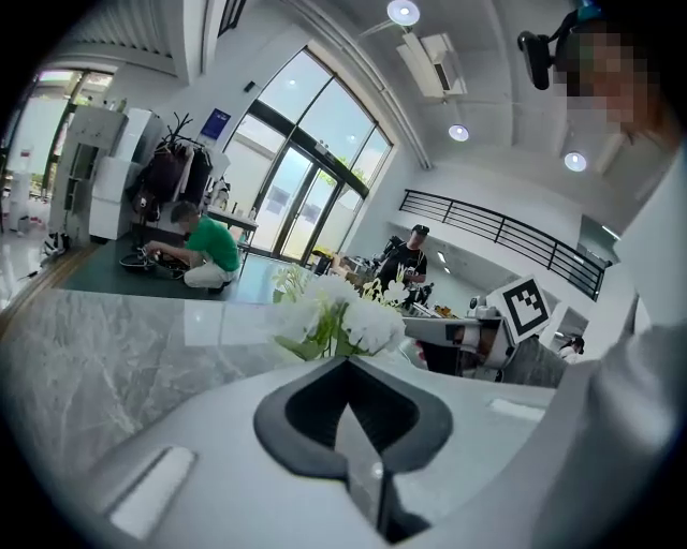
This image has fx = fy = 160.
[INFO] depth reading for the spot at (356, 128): 3.1 metres
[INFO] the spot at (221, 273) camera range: 1.4 metres
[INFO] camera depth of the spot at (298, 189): 3.1 metres
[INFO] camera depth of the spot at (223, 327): 0.4 metres
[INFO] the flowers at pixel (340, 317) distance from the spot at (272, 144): 3.6 metres
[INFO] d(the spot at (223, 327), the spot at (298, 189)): 3.5 metres
